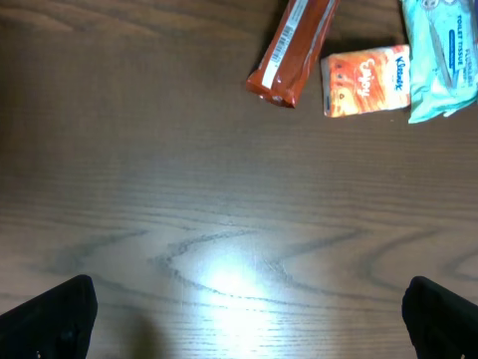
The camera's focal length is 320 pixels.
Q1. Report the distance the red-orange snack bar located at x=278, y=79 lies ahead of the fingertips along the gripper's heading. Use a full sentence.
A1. Projected onto the approach axis, the distance from the fingertips to the red-orange snack bar located at x=278, y=79 comes to 22.2 centimetres.

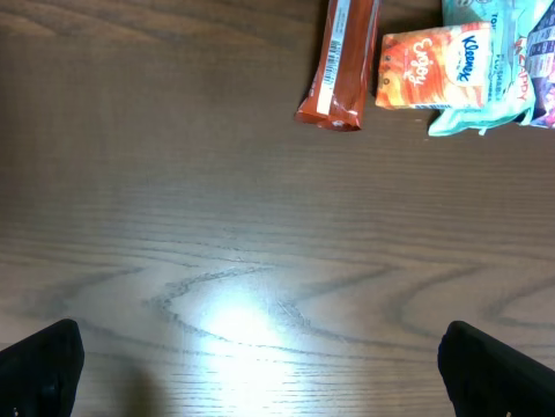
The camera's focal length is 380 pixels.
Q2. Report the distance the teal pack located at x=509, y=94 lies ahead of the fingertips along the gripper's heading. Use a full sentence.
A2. Projected onto the approach axis, the distance from the fingertips to the teal pack located at x=509, y=94 comes to 20.4 centimetres.

